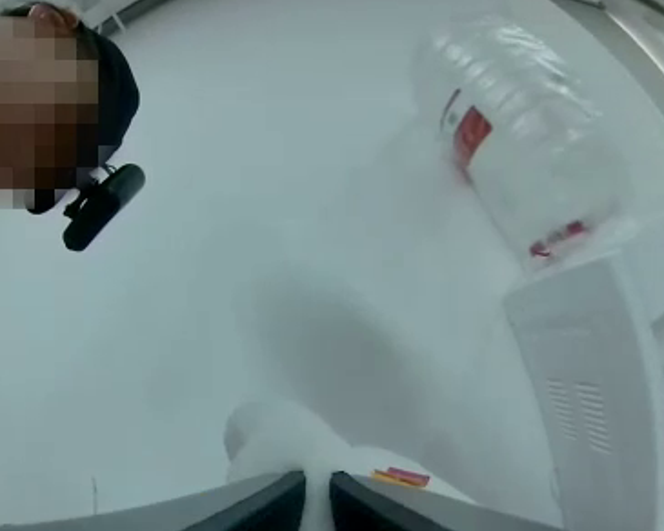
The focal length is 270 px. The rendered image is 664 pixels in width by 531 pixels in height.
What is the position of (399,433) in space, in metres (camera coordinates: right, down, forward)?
(0.129, 0.302, 0.434)

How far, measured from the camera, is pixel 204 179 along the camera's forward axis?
0.646 meters

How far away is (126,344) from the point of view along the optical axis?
51.9cm

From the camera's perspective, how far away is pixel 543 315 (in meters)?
0.389

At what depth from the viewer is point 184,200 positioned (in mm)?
630

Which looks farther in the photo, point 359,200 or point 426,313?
point 359,200

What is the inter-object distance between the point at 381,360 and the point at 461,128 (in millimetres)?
450

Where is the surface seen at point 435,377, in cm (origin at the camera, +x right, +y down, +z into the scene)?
(19.7, 20.0, 46.6)

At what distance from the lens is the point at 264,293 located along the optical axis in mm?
538

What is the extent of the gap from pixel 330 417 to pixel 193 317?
348 millimetres

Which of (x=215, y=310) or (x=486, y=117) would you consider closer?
(x=486, y=117)

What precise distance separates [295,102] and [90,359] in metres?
0.828

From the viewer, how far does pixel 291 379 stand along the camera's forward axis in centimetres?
47.8

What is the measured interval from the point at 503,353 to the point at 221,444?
59.2 cm

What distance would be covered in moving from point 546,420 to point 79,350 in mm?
1095

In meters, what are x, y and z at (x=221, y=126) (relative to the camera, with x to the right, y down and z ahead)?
(-0.284, -0.381, 0.702)

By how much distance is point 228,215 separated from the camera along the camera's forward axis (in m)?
0.605

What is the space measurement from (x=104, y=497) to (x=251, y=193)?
2.708 feet

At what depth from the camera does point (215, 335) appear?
0.515m

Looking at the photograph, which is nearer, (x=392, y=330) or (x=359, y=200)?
(x=392, y=330)

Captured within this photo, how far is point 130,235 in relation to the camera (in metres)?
0.615
